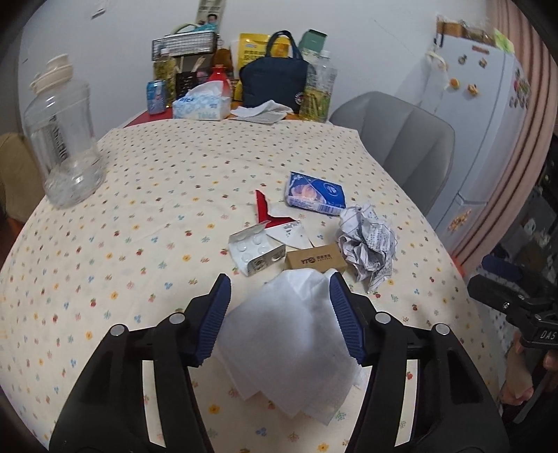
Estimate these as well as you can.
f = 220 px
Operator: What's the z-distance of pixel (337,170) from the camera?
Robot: 14.1 in
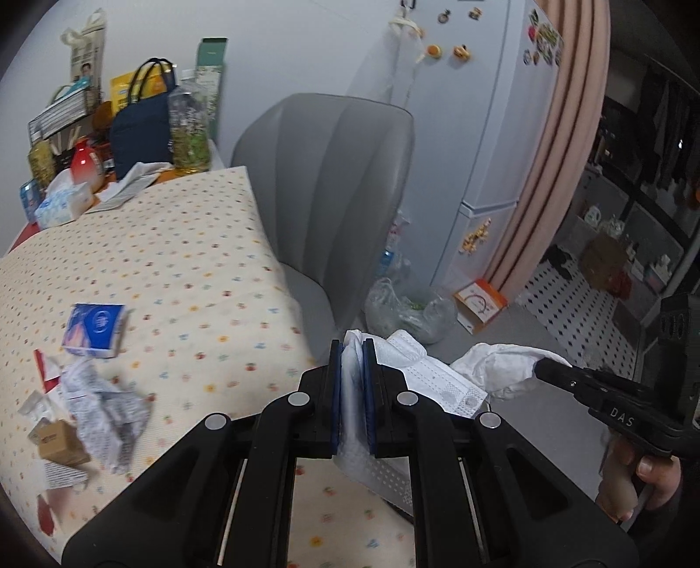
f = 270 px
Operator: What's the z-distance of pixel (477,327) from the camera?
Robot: 46.2 in
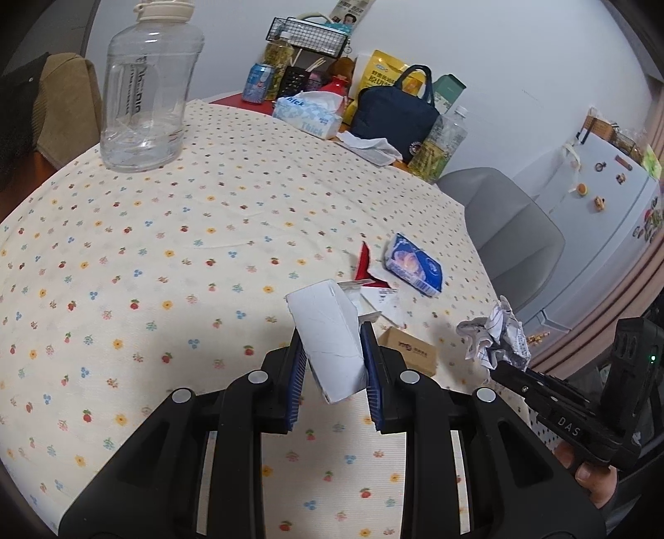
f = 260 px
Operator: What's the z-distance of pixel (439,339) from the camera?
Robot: 9.4 in
